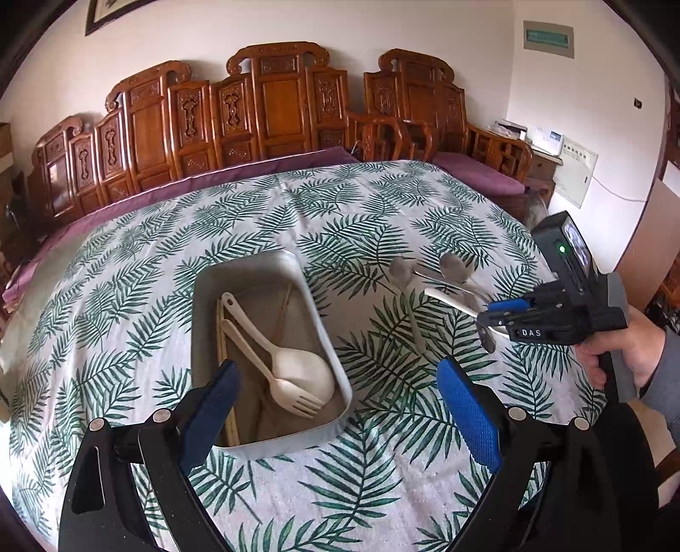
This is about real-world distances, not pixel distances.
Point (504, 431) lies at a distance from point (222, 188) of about 70.5 centimeters.
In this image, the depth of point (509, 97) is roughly 130.4 centimeters.
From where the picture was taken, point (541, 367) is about 23.8 centimeters away.
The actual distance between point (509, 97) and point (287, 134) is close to 177.2 centimeters.
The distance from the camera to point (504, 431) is 6.2 centimeters.
